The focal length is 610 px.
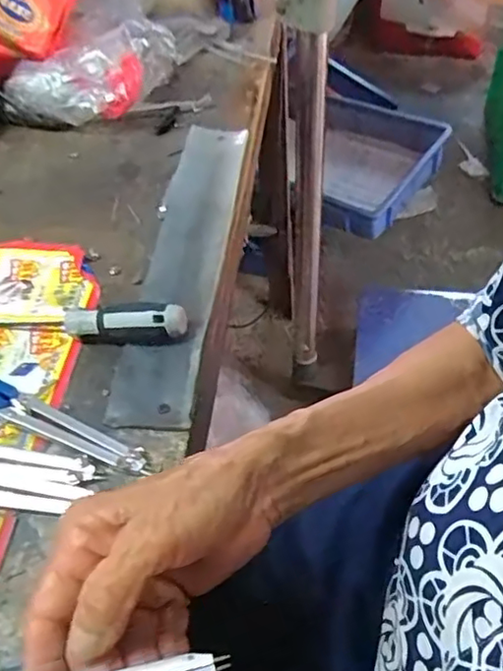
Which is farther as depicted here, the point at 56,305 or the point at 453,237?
the point at 453,237

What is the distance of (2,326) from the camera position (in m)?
0.44

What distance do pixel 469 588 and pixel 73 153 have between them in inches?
20.80

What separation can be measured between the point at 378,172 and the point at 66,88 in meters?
0.86

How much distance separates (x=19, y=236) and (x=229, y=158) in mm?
185

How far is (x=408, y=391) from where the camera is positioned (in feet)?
1.05

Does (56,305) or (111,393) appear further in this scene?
(56,305)

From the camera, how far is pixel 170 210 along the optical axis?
52.1 centimetres

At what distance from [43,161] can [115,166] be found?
79 mm

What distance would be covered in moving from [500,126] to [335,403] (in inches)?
65.48

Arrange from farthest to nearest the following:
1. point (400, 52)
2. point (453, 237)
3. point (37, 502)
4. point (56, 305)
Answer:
point (400, 52) → point (453, 237) → point (56, 305) → point (37, 502)

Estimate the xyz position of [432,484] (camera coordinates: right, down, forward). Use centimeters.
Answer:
(8.9, 7.3, 28.4)

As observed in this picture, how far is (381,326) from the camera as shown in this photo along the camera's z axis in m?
1.22

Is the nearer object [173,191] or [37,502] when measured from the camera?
[37,502]

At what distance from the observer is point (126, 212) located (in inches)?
20.77

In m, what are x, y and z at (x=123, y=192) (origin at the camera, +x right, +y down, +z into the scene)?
(-0.106, -0.117, 0.551)

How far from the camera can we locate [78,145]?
621 mm

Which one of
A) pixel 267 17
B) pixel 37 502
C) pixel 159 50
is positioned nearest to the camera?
pixel 37 502

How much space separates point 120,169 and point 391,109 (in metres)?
1.08

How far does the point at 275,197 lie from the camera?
1.13m

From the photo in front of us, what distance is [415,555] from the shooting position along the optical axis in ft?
0.88

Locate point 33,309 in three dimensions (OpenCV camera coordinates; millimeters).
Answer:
(-152, -16, 454)

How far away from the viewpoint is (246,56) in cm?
73.2
